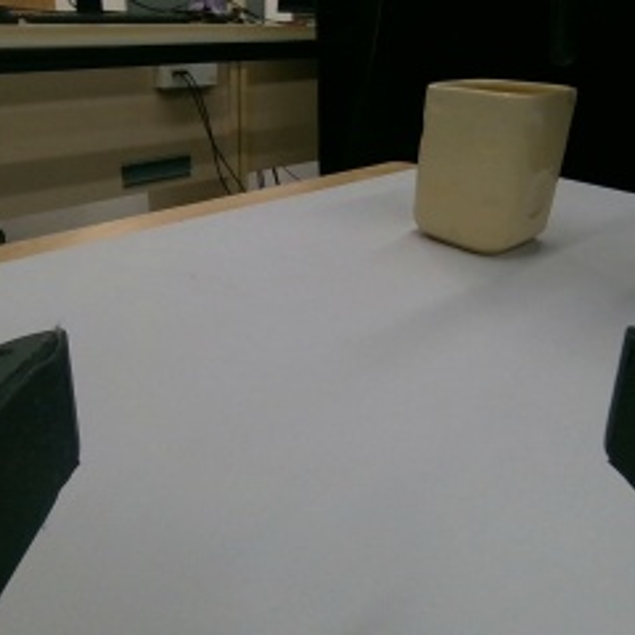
[INFO] the cup at (498, 120) measured width: 0.10 m
